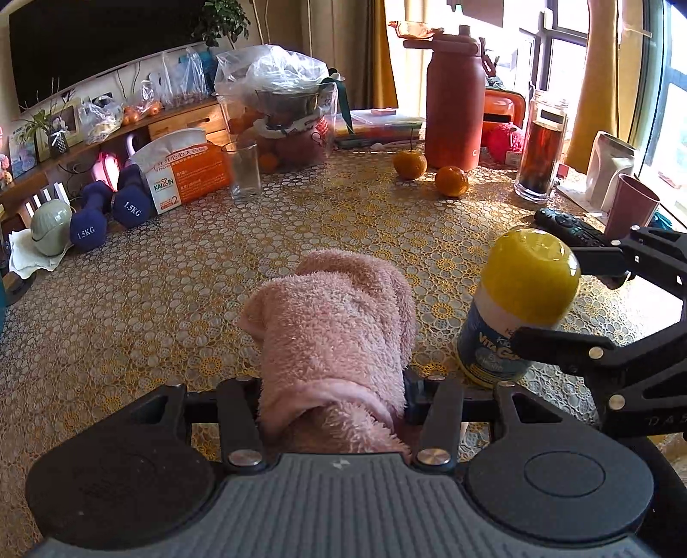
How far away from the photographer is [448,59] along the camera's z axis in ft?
1.26

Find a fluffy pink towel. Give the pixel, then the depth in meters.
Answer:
(339, 309), 0.109 meters

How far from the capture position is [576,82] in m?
1.67

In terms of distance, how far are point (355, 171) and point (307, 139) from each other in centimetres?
9.6

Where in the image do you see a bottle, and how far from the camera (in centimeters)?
(528, 275), 15.2 centimeters

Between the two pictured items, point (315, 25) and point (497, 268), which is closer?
point (497, 268)

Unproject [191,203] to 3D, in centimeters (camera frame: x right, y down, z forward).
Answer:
(-22.8, -12.7, 44.4)

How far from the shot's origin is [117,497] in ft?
0.13

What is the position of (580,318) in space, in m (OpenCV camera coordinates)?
(0.240, 0.032, 0.254)

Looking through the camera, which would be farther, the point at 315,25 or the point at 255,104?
the point at 315,25

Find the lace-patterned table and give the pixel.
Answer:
(172, 301)

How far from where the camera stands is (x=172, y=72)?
4.050 feet

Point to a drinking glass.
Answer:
(245,170)

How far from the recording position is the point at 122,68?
3.738 ft

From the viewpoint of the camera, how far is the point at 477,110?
1.414 feet

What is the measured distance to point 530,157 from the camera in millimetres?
397

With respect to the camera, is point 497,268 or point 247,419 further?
point 497,268

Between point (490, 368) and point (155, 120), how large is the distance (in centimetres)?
163.6

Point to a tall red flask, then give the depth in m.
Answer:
[455,107], 0.429 m

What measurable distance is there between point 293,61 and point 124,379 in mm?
508

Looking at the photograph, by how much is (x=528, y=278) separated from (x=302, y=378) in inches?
5.17

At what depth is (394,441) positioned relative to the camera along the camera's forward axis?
0.279 feet

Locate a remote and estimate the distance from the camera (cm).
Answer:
(571, 228), 34.6 cm
